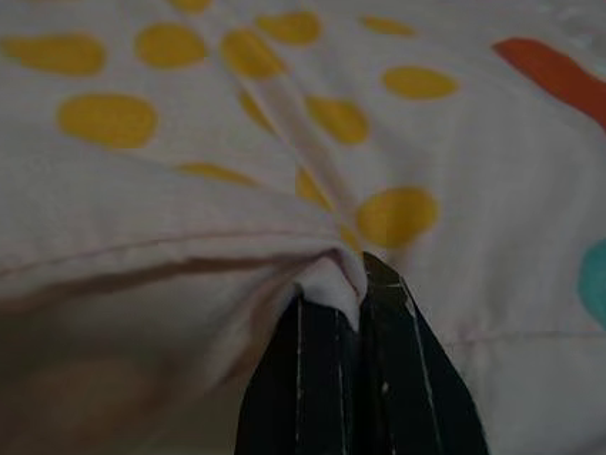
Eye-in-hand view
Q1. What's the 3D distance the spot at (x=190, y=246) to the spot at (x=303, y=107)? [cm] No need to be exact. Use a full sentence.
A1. Measured point to point, the spot at (x=190, y=246) and the spot at (x=303, y=107) are 6 cm apart.

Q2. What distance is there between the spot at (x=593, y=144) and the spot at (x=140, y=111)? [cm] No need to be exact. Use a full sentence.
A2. The spot at (x=140, y=111) lies at a distance from the spot at (x=593, y=144) of about 10 cm.

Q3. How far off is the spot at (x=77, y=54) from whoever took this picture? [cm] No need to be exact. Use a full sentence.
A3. The spot at (x=77, y=54) is at a depth of 13 cm.

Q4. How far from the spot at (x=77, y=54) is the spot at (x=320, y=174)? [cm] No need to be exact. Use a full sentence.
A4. Measured point to point, the spot at (x=320, y=174) and the spot at (x=77, y=54) are 6 cm apart.

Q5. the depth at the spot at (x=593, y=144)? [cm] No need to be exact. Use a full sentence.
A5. The estimated depth of the spot at (x=593, y=144) from the camera is 14 cm.

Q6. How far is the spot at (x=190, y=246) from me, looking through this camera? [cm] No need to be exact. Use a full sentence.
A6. Measured from the camera, the spot at (x=190, y=246) is 9 cm away.

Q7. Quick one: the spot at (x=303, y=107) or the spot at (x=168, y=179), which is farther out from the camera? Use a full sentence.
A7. Of the spot at (x=168, y=179) and the spot at (x=303, y=107), the one with the larger depth is the spot at (x=303, y=107).

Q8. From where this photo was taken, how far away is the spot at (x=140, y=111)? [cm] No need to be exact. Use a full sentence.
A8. In this image, the depth of the spot at (x=140, y=111) is roughly 12 cm.

